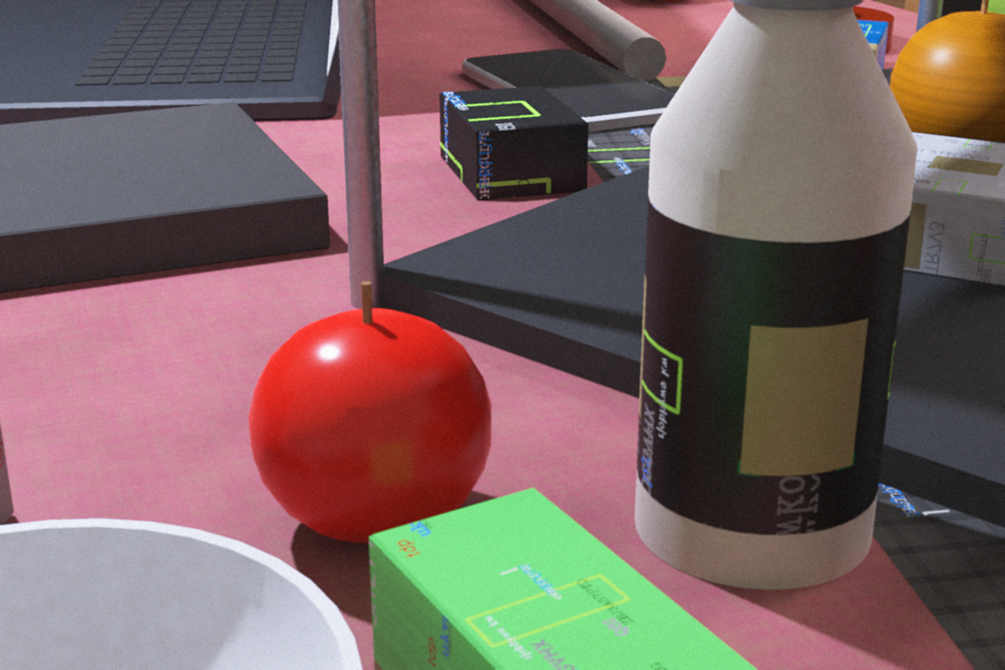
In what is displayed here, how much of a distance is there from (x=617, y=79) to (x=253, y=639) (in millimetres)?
546

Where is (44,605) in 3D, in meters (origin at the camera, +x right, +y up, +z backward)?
(-0.093, -0.055, -0.296)

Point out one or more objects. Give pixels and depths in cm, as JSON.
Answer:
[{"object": "laptop", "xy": [168, 57], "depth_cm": 81.0}]

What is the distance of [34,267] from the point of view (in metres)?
0.52

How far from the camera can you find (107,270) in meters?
0.53

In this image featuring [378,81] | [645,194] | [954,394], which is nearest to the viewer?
[954,394]

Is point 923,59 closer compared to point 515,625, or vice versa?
point 515,625

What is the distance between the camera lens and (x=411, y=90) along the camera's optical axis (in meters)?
0.80

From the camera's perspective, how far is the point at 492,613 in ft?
0.86

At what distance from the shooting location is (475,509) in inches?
11.61

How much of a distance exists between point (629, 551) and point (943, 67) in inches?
12.39

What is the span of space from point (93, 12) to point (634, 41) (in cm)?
36.2

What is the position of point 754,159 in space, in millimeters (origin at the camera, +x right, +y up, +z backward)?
(53, 37, -309)

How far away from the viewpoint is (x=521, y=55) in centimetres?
83.6

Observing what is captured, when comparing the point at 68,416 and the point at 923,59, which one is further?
the point at 923,59

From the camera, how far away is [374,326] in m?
0.35

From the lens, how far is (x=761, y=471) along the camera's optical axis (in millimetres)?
335

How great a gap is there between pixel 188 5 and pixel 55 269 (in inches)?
18.56
